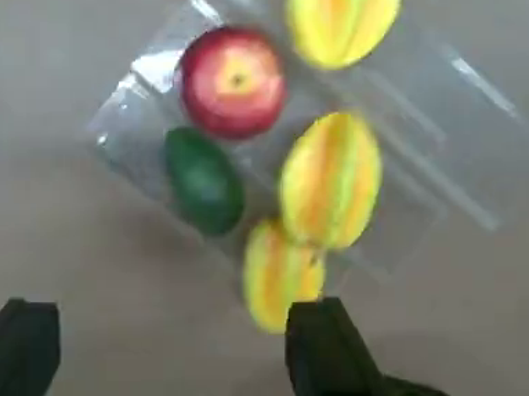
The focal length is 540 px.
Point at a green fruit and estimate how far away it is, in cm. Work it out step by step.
Pixel: (205, 181)
Edge pixels: (190, 127), (220, 234)
Size in pixels = sqrt((220 - 190)**2 + (234 - 127)**2) = 111 px
Physical size ~ 9.4 cm
Distance = focal length * physical size / size in pixels = 540 * 9.4 / 111 = 45.7 cm
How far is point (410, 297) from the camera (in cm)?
56.2
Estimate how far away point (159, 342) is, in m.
0.532
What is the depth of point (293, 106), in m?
0.525
